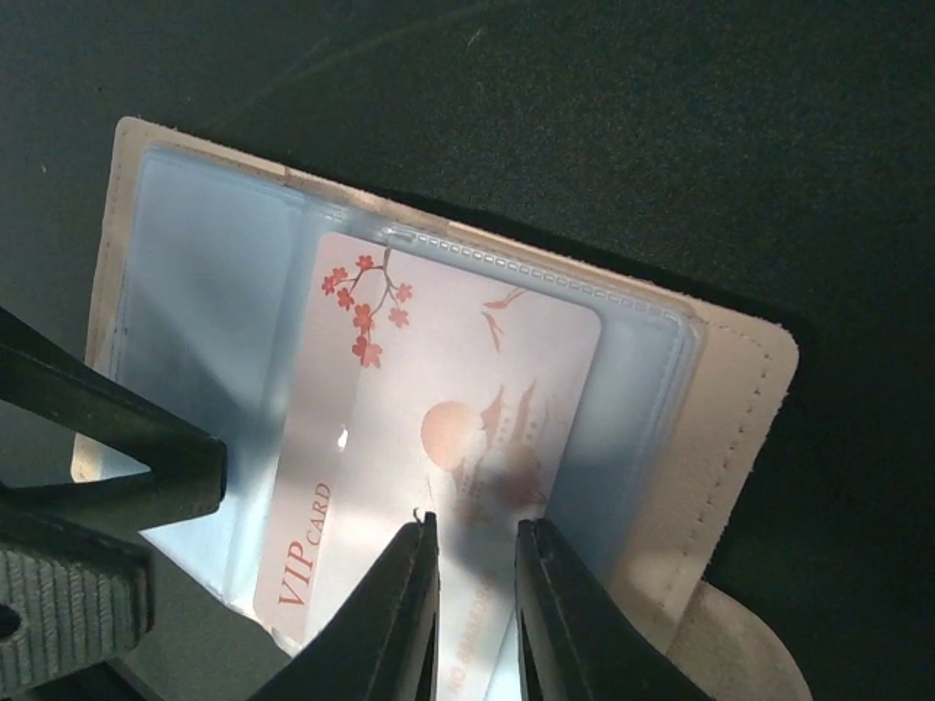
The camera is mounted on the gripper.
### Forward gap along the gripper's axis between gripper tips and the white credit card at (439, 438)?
1.4 cm

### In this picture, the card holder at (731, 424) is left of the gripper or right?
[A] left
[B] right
B

